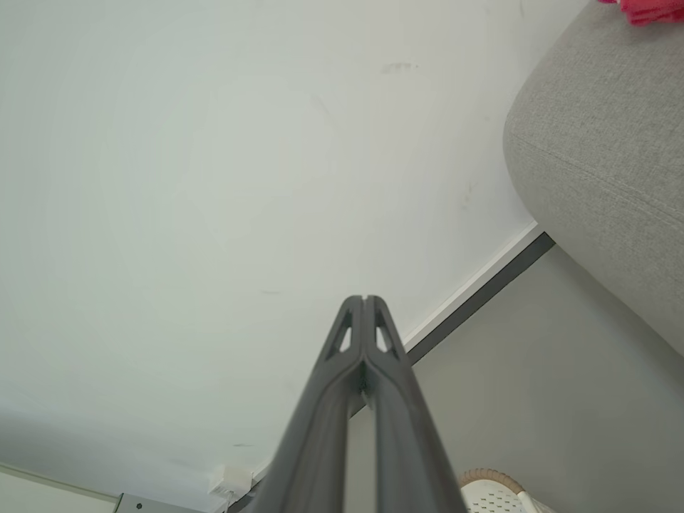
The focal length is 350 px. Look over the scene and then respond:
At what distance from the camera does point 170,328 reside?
69.8 centimetres

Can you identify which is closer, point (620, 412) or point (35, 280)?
point (620, 412)

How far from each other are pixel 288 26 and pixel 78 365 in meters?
0.764

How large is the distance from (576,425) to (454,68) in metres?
0.536

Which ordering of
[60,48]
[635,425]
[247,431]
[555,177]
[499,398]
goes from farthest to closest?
[247,431], [499,398], [60,48], [635,425], [555,177]

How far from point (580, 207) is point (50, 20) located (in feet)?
2.099

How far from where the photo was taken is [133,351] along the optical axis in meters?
0.720

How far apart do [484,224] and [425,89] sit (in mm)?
256

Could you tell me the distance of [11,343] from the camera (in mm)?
694

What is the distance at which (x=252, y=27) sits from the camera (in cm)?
46.6

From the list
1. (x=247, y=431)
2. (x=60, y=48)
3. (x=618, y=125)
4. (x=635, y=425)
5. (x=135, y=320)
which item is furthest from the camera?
(x=247, y=431)

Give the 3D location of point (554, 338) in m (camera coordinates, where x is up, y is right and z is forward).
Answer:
(-0.136, 0.354, 0.543)

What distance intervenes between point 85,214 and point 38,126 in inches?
5.35

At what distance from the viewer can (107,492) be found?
2.478ft

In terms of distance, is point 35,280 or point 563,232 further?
point 35,280

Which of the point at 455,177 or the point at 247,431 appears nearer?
the point at 455,177

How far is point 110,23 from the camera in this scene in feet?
1.499

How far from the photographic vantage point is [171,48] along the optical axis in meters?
0.474

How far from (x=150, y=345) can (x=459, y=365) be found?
0.634m

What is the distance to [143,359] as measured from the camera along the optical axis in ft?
2.406

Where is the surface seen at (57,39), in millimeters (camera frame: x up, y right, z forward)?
(276, -362, 461)

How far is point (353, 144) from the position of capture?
1.778 ft

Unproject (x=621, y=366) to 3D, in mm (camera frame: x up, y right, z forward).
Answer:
(-152, 388, 434)
